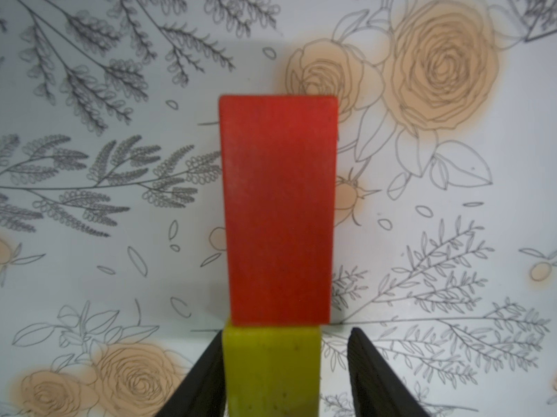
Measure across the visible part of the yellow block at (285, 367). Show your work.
Physical size ~ 2.9 cm
Edge pixels: (224, 367), (320, 367)
Size in the image = 320 - 224 = 96 px
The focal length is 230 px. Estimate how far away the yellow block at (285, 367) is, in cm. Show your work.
Depth = focal length * physical size / size in the image = 230 * 2.9 / 96 = 6.9 cm
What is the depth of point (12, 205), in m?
0.090
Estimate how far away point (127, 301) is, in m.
0.099
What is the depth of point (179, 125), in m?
0.085
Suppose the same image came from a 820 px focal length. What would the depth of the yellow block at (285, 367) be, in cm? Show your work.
Depth = focal length * physical size / size in the image = 820 * 2.9 / 96 = 24.8 cm
